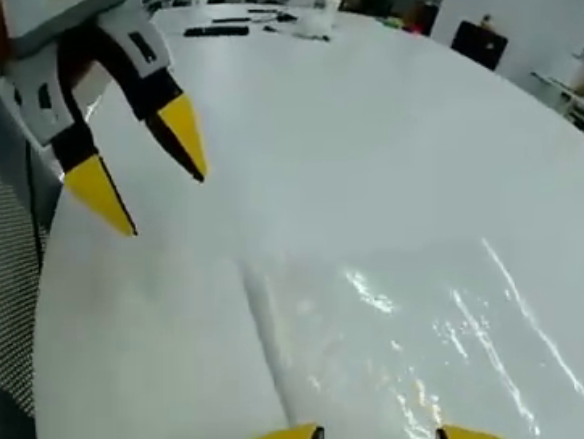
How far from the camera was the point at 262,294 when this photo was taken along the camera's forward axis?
0.695ft

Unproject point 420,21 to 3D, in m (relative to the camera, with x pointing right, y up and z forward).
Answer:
(1.035, 1.856, 2.587)

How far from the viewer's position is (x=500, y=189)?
35.4 centimetres

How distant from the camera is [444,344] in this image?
19.2 cm

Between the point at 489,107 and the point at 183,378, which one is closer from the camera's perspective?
the point at 183,378

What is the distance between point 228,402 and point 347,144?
0.967 feet

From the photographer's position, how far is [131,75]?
17.0cm

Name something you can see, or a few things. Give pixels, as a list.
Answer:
- clear resealable bag [407,334]

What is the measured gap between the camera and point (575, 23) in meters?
1.529

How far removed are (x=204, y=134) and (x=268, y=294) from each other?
0.705ft

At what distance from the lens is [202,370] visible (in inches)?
6.68

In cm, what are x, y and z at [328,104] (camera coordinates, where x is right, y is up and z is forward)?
(4.4, 16.2, 45.7)

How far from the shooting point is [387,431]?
5.86 inches

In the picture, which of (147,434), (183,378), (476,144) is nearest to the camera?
(147,434)

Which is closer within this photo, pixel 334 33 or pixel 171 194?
pixel 171 194

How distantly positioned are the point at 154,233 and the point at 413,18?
3292 mm

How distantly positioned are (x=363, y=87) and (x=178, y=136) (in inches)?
17.19

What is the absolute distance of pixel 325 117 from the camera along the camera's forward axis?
1.381 ft
